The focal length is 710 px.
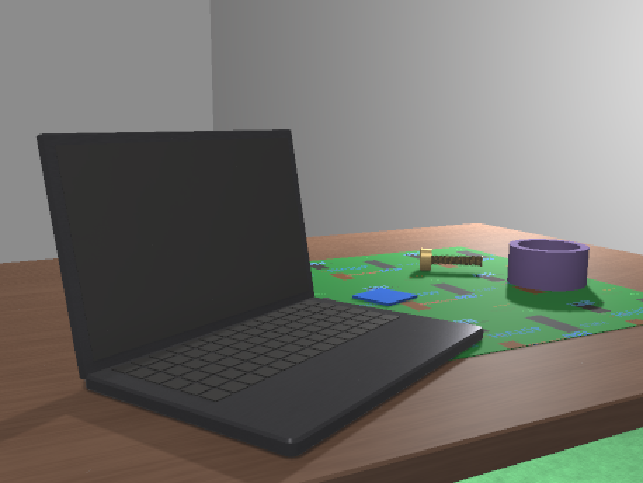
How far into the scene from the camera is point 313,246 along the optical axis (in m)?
1.17

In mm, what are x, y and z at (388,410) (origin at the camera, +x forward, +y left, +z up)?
(508, -48, -122)

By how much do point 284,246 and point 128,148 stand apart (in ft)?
0.70

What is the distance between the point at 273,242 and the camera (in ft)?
2.40

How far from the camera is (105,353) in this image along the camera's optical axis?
556mm

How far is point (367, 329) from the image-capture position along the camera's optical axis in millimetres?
661

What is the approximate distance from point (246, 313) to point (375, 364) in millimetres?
173

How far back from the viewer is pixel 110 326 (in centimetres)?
56.1

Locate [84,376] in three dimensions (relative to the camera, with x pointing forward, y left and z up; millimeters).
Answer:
(540, 181, -104)

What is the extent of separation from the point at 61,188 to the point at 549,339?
1.489 ft

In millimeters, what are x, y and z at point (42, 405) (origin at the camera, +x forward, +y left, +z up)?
(516, 204, -120)

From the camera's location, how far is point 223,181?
2.229 ft

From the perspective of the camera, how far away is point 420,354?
1.939 ft

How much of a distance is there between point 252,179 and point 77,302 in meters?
0.23

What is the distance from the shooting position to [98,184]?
0.56m

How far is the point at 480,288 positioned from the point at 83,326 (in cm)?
50.4

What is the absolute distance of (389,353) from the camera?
59.4 cm
